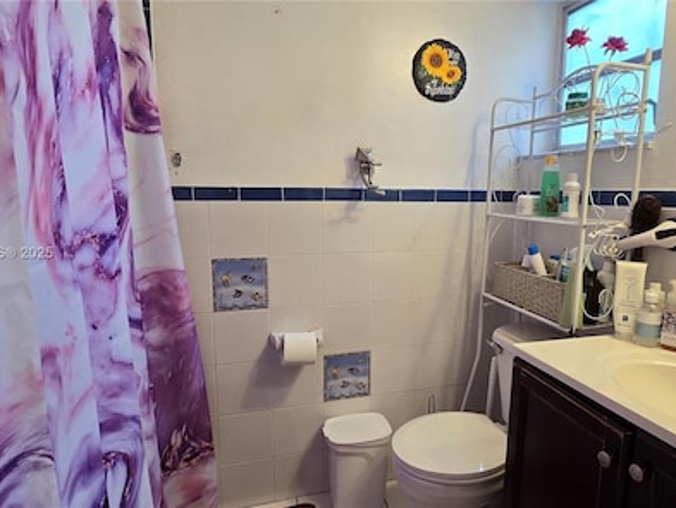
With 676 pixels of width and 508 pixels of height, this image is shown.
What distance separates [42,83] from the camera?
0.60m

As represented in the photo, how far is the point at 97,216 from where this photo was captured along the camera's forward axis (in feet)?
2.55

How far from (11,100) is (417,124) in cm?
146

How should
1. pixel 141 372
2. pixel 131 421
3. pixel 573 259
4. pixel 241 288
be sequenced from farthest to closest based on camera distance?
pixel 241 288
pixel 573 259
pixel 141 372
pixel 131 421

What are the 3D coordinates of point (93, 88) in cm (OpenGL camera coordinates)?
(-41, 28, -82)

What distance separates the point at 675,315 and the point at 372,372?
1.12 meters

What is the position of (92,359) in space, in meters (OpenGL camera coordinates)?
(-0.39, -0.17, -0.78)

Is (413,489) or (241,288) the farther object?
(241,288)

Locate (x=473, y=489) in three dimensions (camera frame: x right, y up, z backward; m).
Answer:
(0.42, -0.72, -1.36)

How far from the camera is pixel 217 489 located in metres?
1.71

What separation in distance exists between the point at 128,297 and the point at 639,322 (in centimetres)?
132

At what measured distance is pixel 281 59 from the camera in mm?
1641

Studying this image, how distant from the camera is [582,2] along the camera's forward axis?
1711mm

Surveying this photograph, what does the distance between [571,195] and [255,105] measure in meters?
1.12

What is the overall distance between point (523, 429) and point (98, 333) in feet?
3.45

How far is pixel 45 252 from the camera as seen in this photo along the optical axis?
0.58 meters

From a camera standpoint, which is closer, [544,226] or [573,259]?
[573,259]

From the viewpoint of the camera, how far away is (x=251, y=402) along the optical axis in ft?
5.90

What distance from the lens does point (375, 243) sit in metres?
1.80

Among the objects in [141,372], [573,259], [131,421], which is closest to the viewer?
[131,421]

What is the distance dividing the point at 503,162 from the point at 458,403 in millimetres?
1075

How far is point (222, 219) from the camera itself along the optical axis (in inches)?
66.1
